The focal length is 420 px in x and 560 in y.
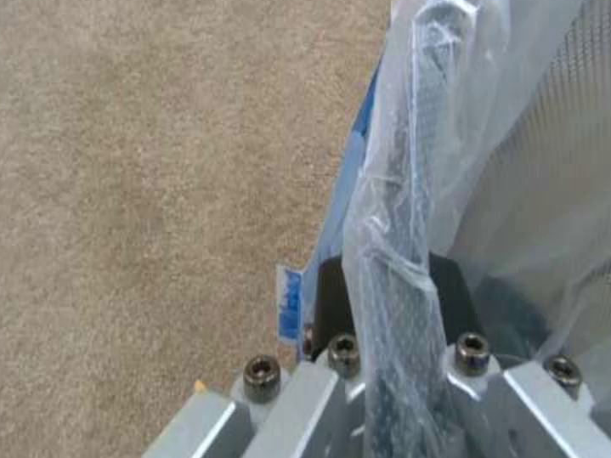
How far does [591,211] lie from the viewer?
0.206 meters

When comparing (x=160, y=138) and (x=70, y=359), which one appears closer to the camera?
(x=70, y=359)

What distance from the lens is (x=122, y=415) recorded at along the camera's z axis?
0.305m

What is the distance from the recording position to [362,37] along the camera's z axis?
404 millimetres

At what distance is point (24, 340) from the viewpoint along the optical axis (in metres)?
0.328

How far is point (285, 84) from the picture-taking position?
390 mm

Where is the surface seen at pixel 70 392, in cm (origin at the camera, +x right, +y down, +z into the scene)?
(-16.9, 9.0, 31.2)

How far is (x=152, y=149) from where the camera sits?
37.3 cm

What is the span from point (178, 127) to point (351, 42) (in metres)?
0.171

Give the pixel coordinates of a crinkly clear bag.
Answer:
[463, 158]

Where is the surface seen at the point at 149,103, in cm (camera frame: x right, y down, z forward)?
(-13.6, -8.3, 38.5)

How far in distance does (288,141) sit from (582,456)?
329mm

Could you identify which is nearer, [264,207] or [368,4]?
[264,207]

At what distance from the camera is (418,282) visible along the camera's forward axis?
0.102 m

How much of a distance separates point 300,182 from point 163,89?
0.140 meters

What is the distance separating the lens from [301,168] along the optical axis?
36.6cm

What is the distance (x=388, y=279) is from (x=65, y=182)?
34.5 cm

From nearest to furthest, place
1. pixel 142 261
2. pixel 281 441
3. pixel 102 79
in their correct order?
pixel 281 441, pixel 142 261, pixel 102 79
